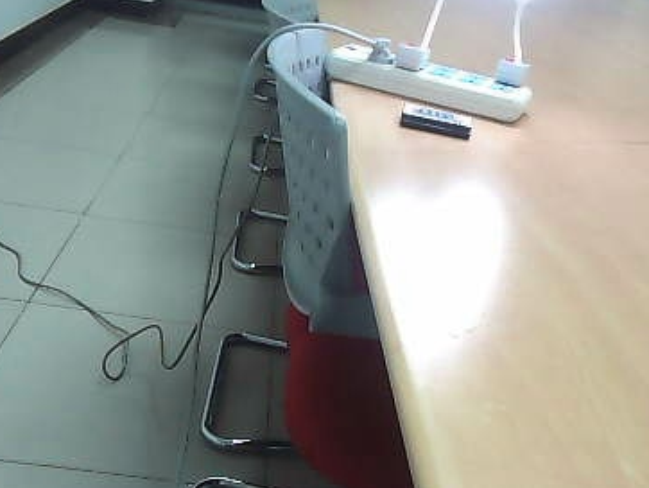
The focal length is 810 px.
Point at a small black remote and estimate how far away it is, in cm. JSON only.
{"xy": [436, 124], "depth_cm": 94.8}
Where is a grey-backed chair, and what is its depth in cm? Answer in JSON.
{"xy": [320, 207], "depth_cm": 77.9}
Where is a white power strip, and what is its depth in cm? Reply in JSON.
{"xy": [432, 76], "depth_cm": 106.4}
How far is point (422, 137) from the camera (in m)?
0.92
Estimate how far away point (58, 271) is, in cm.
210.6
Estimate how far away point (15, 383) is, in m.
1.67
